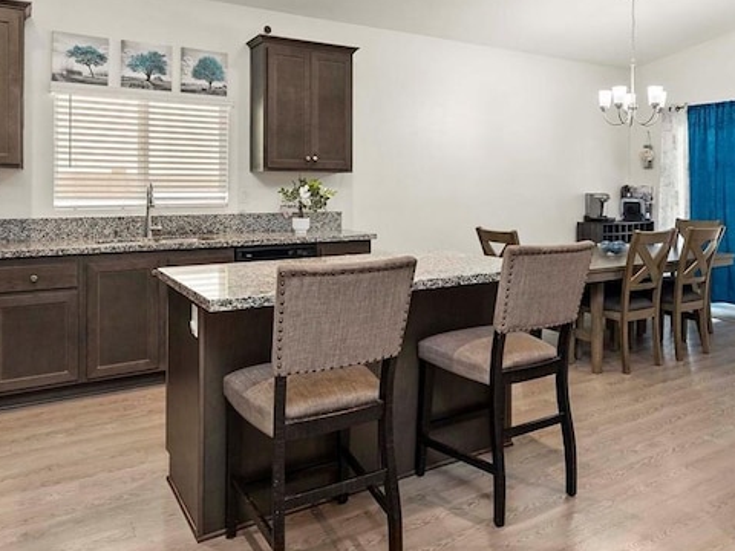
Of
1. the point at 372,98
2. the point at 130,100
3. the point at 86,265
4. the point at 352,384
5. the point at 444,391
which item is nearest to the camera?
the point at 352,384

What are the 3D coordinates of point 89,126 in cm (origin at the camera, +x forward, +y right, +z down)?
(434, -187, -100)

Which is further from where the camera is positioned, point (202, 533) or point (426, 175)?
point (426, 175)

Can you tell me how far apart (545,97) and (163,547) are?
581 cm

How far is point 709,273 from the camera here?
4.95 metres

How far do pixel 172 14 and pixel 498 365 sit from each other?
3.63 metres

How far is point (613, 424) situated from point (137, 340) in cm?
283

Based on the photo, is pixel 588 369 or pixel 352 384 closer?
pixel 352 384

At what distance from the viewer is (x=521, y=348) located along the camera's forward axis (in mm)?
2525

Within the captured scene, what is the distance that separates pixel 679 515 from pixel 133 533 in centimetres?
206

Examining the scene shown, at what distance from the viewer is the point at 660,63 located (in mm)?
7047

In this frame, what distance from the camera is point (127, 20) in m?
4.42

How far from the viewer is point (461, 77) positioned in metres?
6.03

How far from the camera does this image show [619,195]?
24.1ft

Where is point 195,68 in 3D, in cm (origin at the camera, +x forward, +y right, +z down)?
(468, -125, -151)

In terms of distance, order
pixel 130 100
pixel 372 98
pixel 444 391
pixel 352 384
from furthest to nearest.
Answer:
pixel 372 98 → pixel 130 100 → pixel 444 391 → pixel 352 384

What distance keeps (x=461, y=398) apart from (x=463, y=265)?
62 cm

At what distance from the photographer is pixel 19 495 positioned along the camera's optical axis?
266cm

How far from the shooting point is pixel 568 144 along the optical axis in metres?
6.87

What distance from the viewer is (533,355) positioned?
249cm

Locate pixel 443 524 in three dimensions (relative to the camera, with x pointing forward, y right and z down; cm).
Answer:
(241, 29, 94)

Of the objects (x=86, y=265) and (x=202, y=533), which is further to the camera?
(x=86, y=265)

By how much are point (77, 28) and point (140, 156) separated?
0.90 metres
